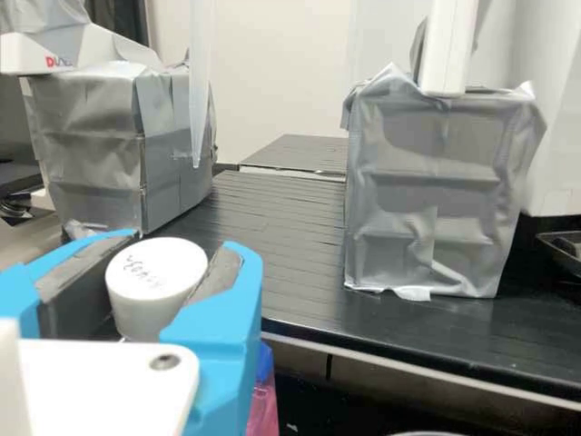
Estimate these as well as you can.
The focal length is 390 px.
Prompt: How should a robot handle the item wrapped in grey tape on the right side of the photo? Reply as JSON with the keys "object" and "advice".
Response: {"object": "grey tape-wrapped box-shaped item", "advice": "Avoid snagging or peeling the loose tape edges, and do not bump into it."}

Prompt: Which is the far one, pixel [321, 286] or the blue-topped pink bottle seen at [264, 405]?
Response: Pixel [321, 286] is the farther one.

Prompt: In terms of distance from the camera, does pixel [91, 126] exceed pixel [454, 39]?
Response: yes

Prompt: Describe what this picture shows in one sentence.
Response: A blue-jawed gripper holds a white round cap with handwriting on it in front of a dark ridged surface, with two items wrapped in grey tape behind it.

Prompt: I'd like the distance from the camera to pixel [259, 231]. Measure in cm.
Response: Depth: 31.0 cm.

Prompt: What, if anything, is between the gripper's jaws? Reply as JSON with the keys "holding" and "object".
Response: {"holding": true, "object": "white round cap with handwriting on top"}

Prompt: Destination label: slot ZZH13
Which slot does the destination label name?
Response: Slot ZZH13

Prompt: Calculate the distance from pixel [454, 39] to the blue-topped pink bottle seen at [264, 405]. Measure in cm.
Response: Roughly 19.6 cm in a straight line.

